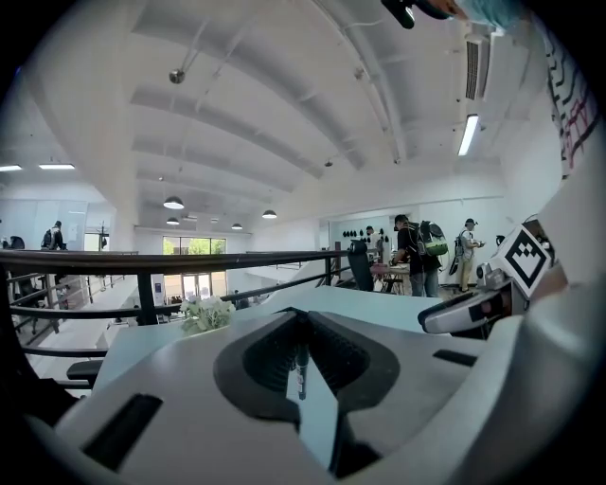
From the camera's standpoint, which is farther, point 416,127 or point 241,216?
point 241,216

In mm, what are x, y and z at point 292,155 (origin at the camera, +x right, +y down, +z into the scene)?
(-338, -2681, 4051)

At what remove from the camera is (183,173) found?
3701mm

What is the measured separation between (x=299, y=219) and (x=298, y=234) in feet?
2.106

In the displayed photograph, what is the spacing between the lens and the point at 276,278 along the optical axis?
6627mm

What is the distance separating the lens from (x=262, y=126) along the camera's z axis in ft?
9.182

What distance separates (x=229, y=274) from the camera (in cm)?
738.9

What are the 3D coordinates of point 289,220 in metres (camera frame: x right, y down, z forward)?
(-0.609, -0.960, 6.270)

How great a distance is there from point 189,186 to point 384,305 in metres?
6.131

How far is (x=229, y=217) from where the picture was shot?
6.574 m

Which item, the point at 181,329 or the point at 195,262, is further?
the point at 195,262

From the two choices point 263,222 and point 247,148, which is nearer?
point 247,148

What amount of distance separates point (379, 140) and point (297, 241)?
457.9 cm

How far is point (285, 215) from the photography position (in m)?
6.418

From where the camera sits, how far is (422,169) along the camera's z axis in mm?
3286

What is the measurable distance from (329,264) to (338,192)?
4.188 metres

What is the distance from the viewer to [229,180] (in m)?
4.779

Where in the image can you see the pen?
(301,371)
